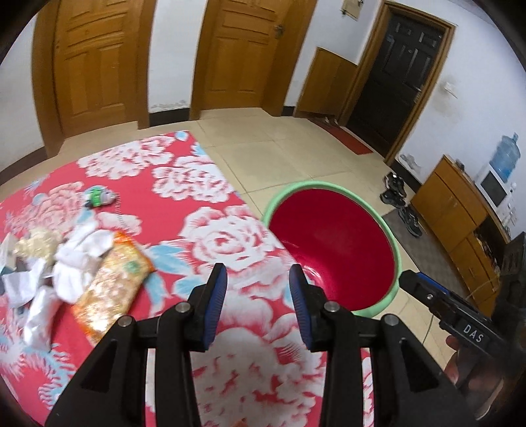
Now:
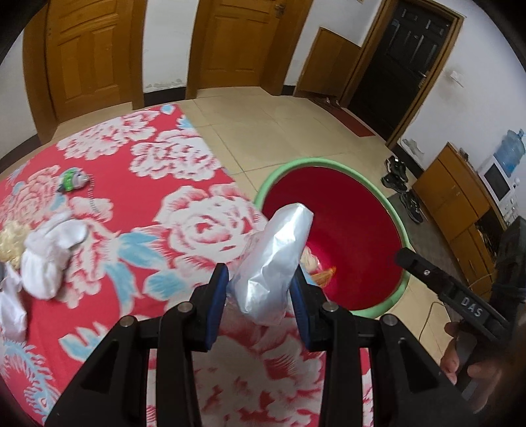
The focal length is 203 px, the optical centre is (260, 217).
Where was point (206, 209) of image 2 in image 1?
[223, 226]
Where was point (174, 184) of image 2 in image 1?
[194, 205]
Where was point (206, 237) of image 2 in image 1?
[224, 249]
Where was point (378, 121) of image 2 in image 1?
[376, 138]
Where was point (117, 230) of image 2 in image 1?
[146, 243]
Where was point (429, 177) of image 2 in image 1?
[427, 190]
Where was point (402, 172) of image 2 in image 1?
[401, 188]
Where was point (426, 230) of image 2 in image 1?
[426, 243]
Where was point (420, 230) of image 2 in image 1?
[419, 243]
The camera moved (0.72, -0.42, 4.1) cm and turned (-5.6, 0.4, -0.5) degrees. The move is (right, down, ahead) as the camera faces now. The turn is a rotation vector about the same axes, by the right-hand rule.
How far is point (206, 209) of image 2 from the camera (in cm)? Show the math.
In image 1: (223, 226)
Lens distortion: small
With the camera's turn undone = (223, 226) rotated by (5.6, -0.4, 0.5) degrees = (222, 206)
Parallax in x = 222 - 206 = 16 px
Pixels from centre = 222 - 260 = -38 px
Depth = (focal length * move right - pixels from centre * move ahead) / parallax = (203 * 0.72 - (-38) * 4.1) / 16 = (146.16 - (-155.8)) / 16 = 301.96 / 16 = 18.9 cm
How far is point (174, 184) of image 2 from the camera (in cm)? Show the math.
In image 1: (194, 205)
Lens distortion: too large to triangulate
Depth by eye ≈ 19.5 cm
